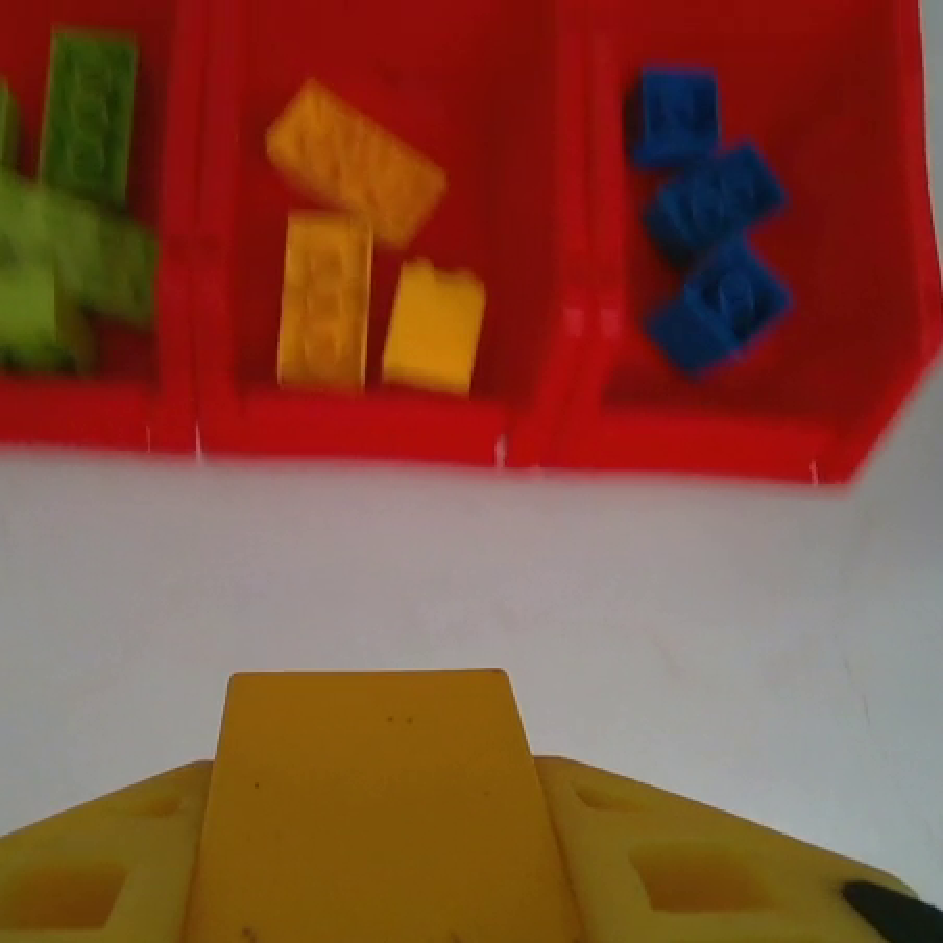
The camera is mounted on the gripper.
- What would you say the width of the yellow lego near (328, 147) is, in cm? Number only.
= 3.5
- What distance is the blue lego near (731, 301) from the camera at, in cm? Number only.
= 29.9
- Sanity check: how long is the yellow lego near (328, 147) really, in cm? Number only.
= 6.7
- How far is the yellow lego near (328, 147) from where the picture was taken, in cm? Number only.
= 30.8
